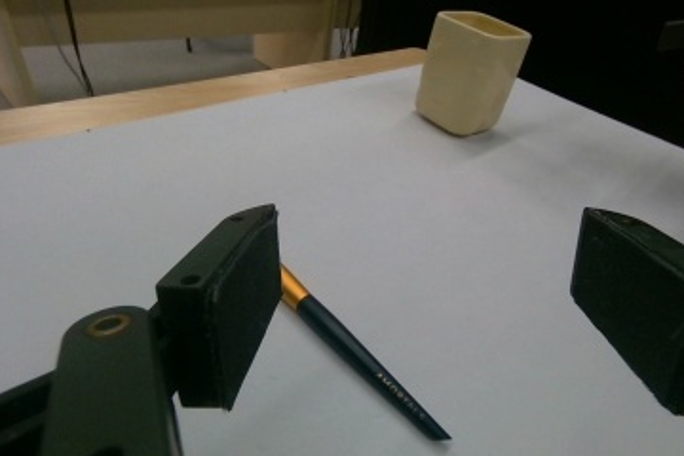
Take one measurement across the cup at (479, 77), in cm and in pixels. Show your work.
Real size ~ 9.6 cm
Opposite edges: (426, 57), (510, 89)
Size in the image = sqrt((510 - 426)**2 + (89 - 57)**2) = 90 px
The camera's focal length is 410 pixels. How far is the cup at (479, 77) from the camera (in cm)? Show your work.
Depth = focal length * real size / size in the image = 410 * 9.6 / 90 = 43.7 cm
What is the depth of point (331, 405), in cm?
20.2
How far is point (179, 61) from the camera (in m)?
2.156
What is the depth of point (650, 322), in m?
0.076
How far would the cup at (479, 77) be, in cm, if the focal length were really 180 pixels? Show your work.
Depth = focal length * real size / size in the image = 180 * 9.6 / 90 = 19.2 cm
